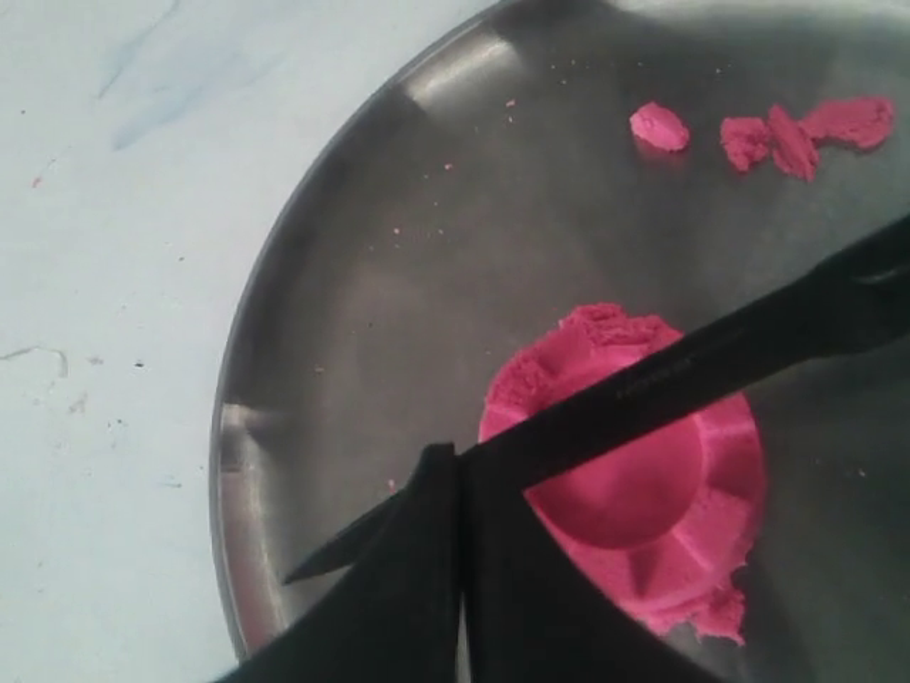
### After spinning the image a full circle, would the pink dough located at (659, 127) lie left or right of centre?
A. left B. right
B

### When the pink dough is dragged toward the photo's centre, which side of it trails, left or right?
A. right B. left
A

